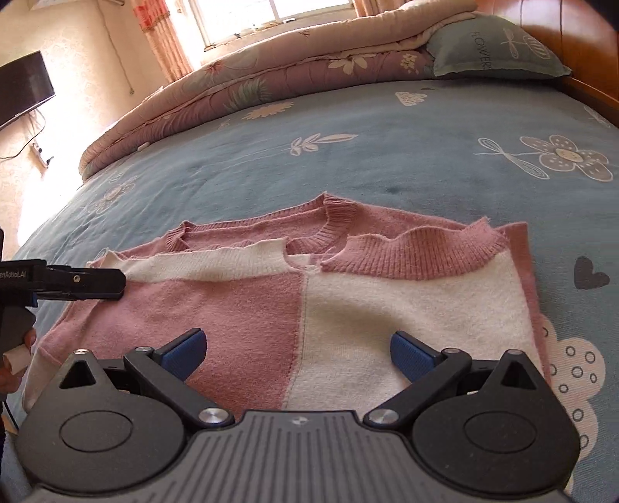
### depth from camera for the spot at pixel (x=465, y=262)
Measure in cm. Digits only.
16.4

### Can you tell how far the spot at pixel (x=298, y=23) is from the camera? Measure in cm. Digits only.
169.3

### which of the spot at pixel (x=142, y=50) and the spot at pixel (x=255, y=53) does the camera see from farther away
spot at pixel (x=142, y=50)

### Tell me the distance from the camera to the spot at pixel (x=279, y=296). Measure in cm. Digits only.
18.6

